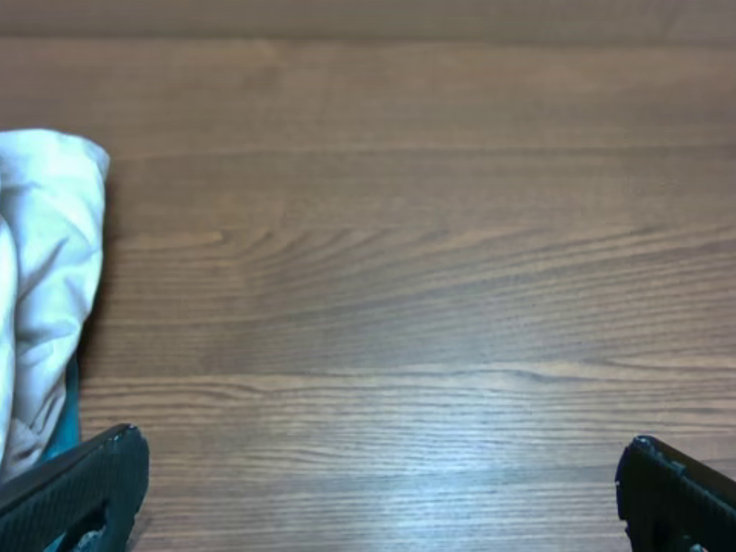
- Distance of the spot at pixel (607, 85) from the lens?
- About 51.3 cm
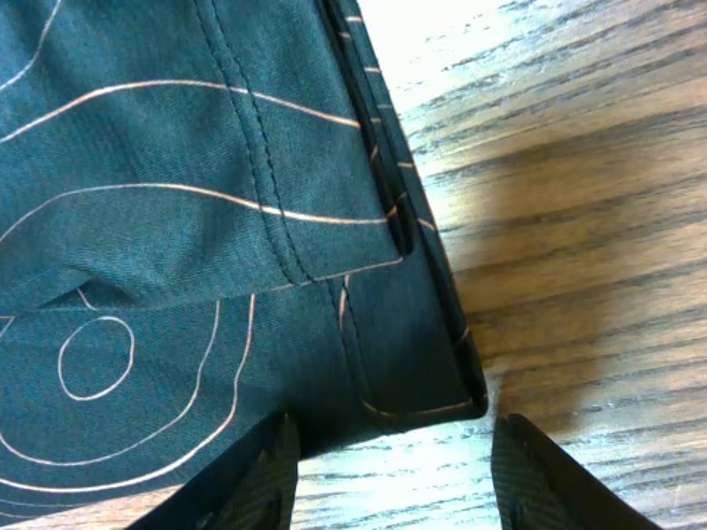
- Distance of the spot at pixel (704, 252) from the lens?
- About 8.1 cm
